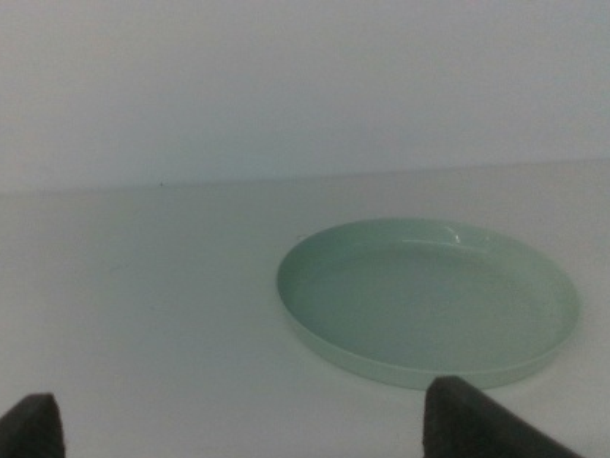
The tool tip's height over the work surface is 15.8 cm.
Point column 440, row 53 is 11.0 cm above the work surface.
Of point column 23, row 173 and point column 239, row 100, point column 239, row 100 is higher.
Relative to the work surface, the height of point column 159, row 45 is 13.0 cm.
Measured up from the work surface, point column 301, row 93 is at 8.2 cm.
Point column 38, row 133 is 6.0 cm above the work surface.
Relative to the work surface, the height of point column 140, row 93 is 9.1 cm.
